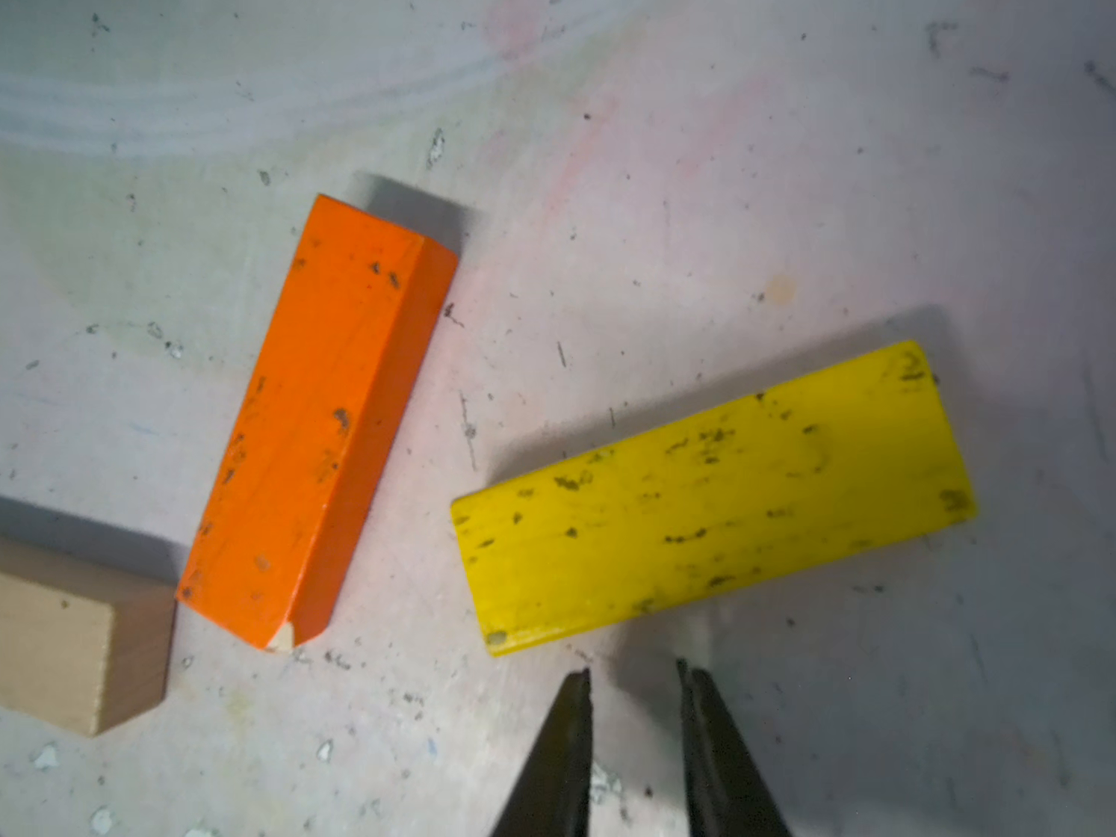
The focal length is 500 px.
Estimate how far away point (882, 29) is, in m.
0.101
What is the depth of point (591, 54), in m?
0.113
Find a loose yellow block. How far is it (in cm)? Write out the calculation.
Location: (713, 494)
Edges: (469, 586), (950, 426)
Size in pixels = sqrt((950 - 469)^2 + (586 - 426)^2) = 507 px
True size ≈ 9.0 cm
Depth = focal length * true size / size in pixels = 500 * 9.0 / 507 = 8.9 cm
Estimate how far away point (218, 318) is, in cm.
13.2
